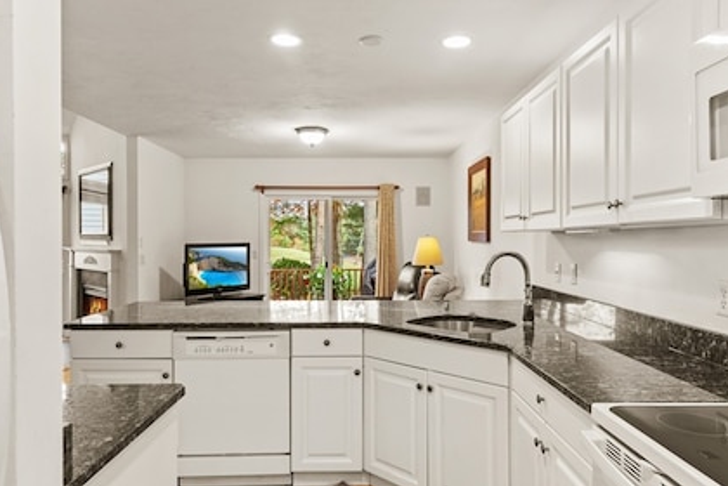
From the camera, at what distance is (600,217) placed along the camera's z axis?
2.13 metres

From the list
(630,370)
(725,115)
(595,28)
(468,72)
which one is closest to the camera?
(725,115)

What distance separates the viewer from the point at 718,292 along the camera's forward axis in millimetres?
1929

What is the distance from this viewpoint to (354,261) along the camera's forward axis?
765cm

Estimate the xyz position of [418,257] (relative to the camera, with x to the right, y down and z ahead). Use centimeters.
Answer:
(61, 16, 649)

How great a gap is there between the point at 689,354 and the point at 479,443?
2.93 ft

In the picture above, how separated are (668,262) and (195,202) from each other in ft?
20.2

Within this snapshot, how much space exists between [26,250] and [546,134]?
2.33 metres

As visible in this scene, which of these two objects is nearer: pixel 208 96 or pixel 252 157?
pixel 208 96

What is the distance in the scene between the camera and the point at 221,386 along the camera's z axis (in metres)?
3.02

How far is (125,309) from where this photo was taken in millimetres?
3471

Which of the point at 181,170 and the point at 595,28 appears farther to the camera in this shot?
the point at 181,170

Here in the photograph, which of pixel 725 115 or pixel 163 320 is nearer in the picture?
pixel 725 115

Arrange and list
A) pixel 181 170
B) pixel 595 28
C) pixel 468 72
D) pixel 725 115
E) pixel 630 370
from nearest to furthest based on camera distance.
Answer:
pixel 725 115
pixel 630 370
pixel 595 28
pixel 468 72
pixel 181 170

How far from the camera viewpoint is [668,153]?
5.41 ft

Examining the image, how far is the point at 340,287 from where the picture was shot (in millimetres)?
7630

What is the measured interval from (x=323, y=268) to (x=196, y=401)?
463 cm

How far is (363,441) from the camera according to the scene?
302 cm

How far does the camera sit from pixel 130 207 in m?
5.83

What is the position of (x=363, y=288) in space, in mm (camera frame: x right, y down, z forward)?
(-12, 596, 7630)

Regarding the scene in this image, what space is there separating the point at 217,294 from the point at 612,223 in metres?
5.51

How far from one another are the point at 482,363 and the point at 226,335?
1.34 meters

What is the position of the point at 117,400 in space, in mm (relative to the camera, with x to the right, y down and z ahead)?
(-636, 403, 1512)
